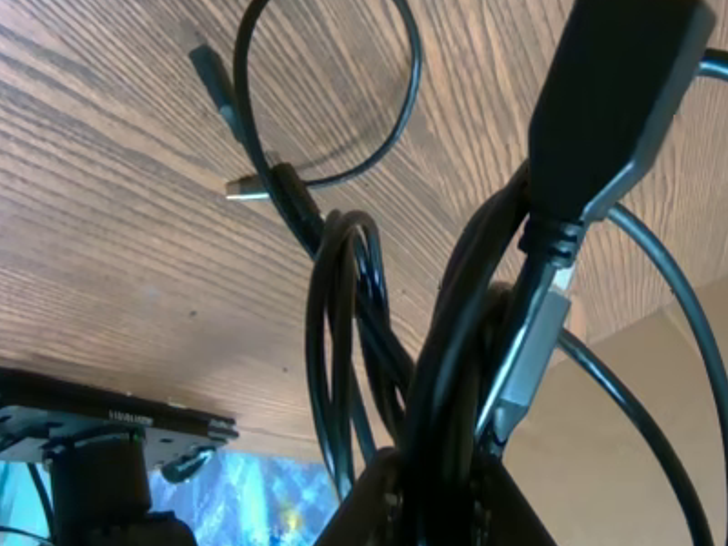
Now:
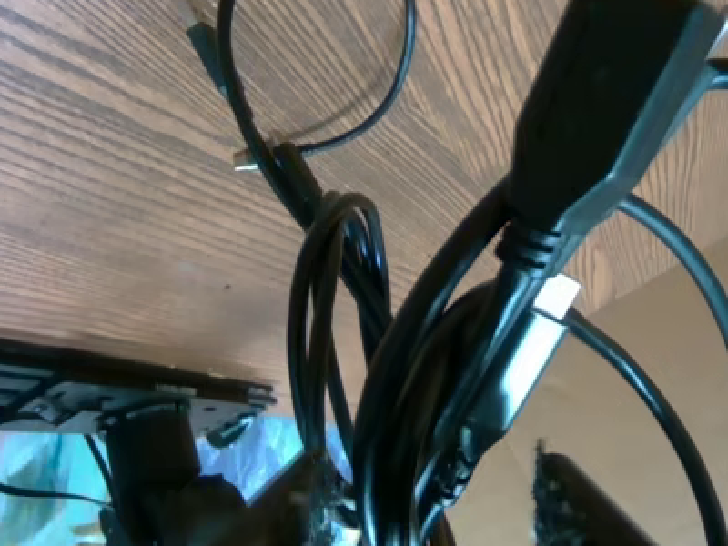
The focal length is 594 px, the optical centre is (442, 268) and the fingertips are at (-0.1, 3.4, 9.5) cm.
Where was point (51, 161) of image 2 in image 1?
[13, 171]
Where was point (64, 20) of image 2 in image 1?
[37, 28]
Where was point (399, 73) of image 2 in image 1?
[398, 114]
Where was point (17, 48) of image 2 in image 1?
out of view
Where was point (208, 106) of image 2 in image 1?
[183, 125]
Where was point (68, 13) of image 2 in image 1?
[42, 21]
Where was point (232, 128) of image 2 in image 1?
[206, 149]
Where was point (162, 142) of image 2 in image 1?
[133, 160]
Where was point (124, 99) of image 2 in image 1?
[95, 112]
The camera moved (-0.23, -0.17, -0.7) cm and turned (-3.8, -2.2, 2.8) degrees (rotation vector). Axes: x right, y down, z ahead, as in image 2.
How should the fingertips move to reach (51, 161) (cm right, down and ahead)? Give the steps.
Same point in image 1: (13, 171)
Lens distortion: small, but the point shifts too little to triangulate reliably
Depth by eye ≈ 27.5 cm
Right of the camera ≈ -18.3 cm
Down from the camera ≈ -5.0 cm
From the fingertips = (right, down, depth) - fingertips = (-18.3, -5.0, 27.5) - (-0.1, 3.4, 9.5) = (-18.2, -8.4, 18.0) cm
Between the fingers? no
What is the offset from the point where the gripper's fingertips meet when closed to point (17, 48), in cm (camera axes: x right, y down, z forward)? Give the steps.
Same point in image 1: out of view, so can't triangulate
Depth by eye ≈ 22.6 cm
Right of the camera ≈ -16.4 cm
Down from the camera ≈ -8.5 cm
From the fingertips = (right, down, depth) - fingertips = (-16.4, -8.5, 22.6) - (-0.1, 3.4, 9.5) = (-16.3, -11.9, 13.1) cm
Between the fingers? no
